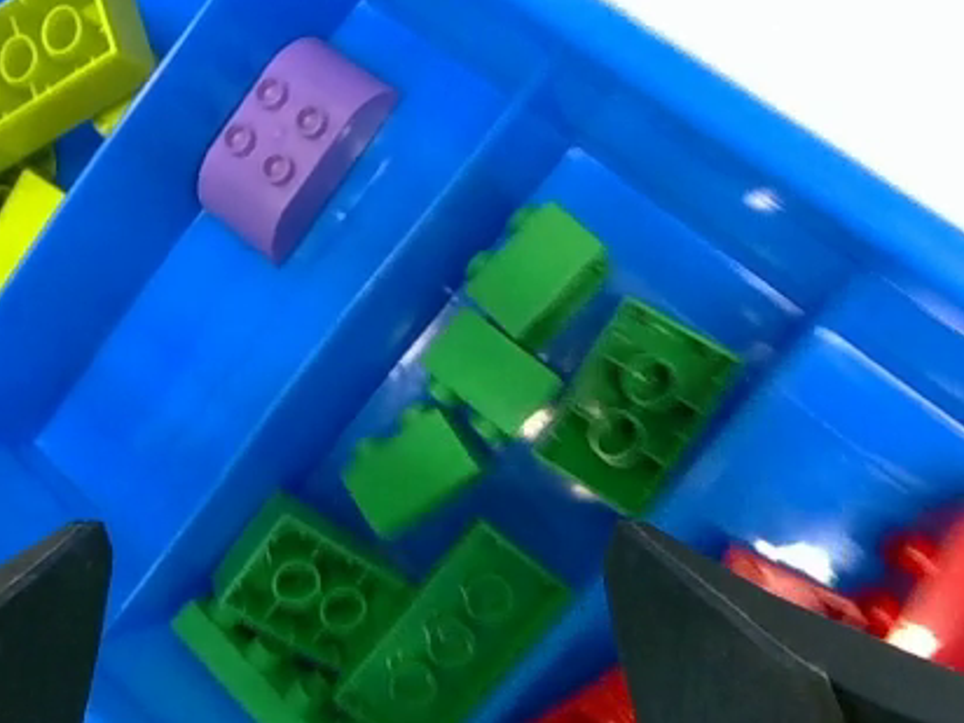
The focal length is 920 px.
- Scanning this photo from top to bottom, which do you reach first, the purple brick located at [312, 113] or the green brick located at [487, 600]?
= the purple brick
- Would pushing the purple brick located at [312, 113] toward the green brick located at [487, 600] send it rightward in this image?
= yes
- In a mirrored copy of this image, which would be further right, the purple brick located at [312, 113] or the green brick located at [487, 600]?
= the purple brick
